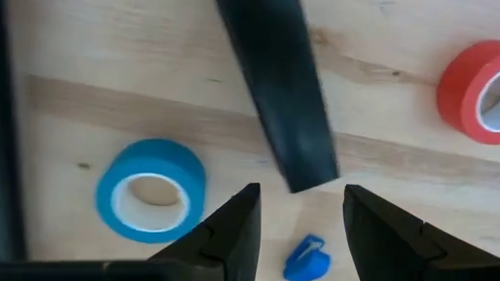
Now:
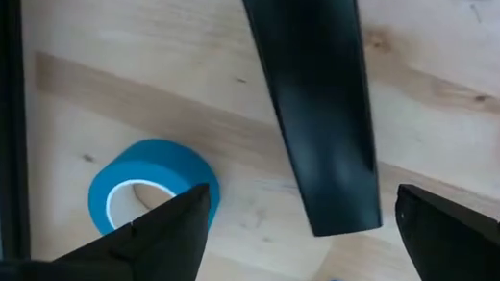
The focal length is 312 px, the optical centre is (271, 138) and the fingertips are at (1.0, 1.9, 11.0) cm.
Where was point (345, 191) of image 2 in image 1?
[308, 159]
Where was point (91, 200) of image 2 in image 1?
[99, 199]
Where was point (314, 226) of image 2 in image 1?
[290, 183]
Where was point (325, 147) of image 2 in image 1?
[292, 127]
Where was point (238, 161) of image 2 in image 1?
[219, 146]
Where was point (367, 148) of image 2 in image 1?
[324, 123]
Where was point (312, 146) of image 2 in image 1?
[283, 128]
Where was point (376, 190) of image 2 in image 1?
[332, 153]
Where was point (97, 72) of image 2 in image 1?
[86, 87]
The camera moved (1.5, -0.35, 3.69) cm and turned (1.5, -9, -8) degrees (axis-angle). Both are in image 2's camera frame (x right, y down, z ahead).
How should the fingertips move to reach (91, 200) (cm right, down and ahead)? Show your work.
Same point in image 1: (99, 199)
Lens distortion: small
Without the rotation = (99, 199) rotated by (-1.5, 9, 8) degrees = (151, 183)
Shift in x = 151 − 91 = 60 px
Pixels from centre = 151 − 271 = -120 px
Depth = (focal length × move right − pixels from centre × move ahead) / shift = (312 × 1.5 − (-120) × 3.69) / 60 = (468 − (-442.8)) / 60 = 910.8 / 60 = 15.2 cm
Right of the camera = (x − centre x) × depth / focal length = (91 − 271) × 15.2 / 312 = -8.8 cm
Down from the camera = (y − centre y) × depth / focal length = (200 − 138) × 15.2 / 312 = 3.0 cm
From the fingertips = (right, down, depth) − fingertips = (-8.8, 3.0, 15.2) − (1.0, 1.9, 11.0) = (-9.8, 1.1, 4.2) cm
Between the fingers? no
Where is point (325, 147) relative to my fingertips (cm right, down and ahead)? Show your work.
Same point in image 1: (292, 127)
Lens distortion: small
Without the rotation = (292, 127) rotated by (-1.5, 9, 8) degrees = (343, 142)
Shift in x = 343 − 325 = 18 px
Pixels from centre = 343 − 271 = 72 px
Depth = (focal length × move right − pixels from centre × move ahead) / shift = (312 × 1.5 − 72 × 3.69) / 18 = (468 − 265.68) / 18 = 202.32 / 18 = 11.2 cm
Right of the camera = (x − centre x) × depth / focal length = (325 − 271) × 11.2 / 312 = 1.9 cm
Down from the camera = (y − centre y) × depth / focal length = (147 − 138) × 11.2 / 312 = 0.3 cm
From the fingertips = (right, down, depth) − fingertips = (1.9, 0.3, 11.2) − (1.0, 1.9, 11.0) = (0.9, -1.6, 0.2) cm
Between the fingers? maybe
